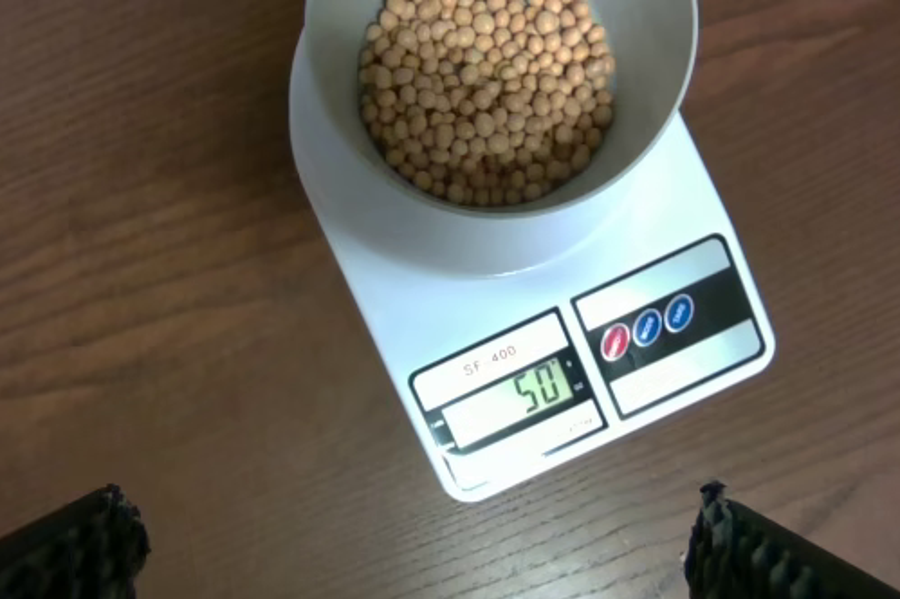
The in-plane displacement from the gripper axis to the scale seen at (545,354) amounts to 5.2 cm right and 4.4 cm down.
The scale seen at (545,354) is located 15.6 cm from the end effector's fingertips.
